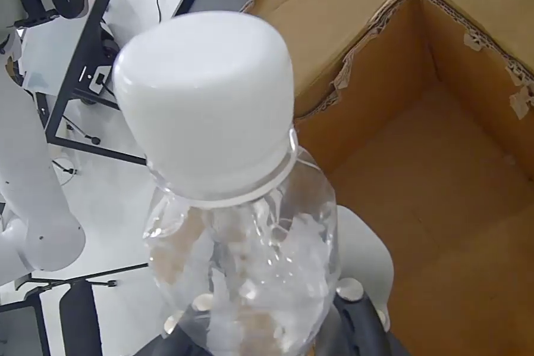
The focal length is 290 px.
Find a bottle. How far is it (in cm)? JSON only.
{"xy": [239, 237], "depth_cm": 7.5}
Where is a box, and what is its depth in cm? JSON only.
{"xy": [483, 106], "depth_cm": 25.2}
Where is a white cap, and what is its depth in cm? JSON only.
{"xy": [206, 84], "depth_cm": 5.6}
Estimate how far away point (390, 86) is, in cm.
30.0
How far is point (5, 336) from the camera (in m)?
1.370
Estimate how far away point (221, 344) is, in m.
0.078
